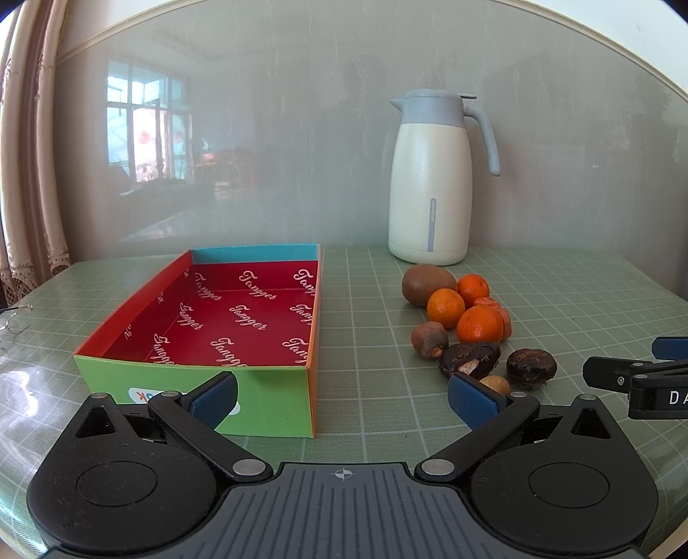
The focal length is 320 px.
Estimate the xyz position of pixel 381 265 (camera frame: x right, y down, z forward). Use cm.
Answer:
(5.4, -4.5, 46.3)

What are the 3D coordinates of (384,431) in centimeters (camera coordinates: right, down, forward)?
(2.5, 8.5, 19.0)

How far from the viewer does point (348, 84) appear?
467mm

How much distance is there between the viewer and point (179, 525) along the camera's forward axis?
3.9 centimetres

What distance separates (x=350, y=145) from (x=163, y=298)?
0.396m

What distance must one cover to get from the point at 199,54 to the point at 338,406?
63.2 centimetres

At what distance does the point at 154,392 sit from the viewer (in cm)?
16.3

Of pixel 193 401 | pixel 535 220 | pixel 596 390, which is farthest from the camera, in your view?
pixel 535 220

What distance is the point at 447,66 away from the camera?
44.5 cm

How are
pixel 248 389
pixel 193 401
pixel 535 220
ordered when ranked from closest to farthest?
1. pixel 193 401
2. pixel 248 389
3. pixel 535 220

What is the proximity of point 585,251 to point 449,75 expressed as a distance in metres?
0.466

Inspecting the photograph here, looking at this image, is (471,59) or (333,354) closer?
(333,354)

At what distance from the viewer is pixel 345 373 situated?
0.245 metres

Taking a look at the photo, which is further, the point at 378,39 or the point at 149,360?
the point at 378,39

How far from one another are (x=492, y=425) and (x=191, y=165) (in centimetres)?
62.2

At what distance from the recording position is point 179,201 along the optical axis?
548mm

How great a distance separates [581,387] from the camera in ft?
0.679

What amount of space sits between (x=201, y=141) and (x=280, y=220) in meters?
0.218

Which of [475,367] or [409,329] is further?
[409,329]

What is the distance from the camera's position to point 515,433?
0.072m

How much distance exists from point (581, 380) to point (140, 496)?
299 millimetres

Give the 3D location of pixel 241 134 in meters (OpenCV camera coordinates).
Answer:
(-0.183, -0.291, 0.502)

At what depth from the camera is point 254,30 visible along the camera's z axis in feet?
1.362
